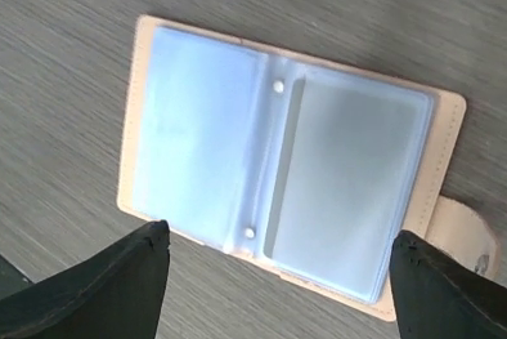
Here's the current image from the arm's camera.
[request] To drag the tan cover seen at (448, 223) across to the card holder seen at (291, 161), does it go up or down in the image?
[reply] Up.
[request] width of the card holder seen at (291, 161) less than 0.07 m?
[reply] No.
[request] Across the image, toward the card holder seen at (291, 161), which way does the tan cover seen at (448, 223) need to go? Left or right?
[reply] Left.
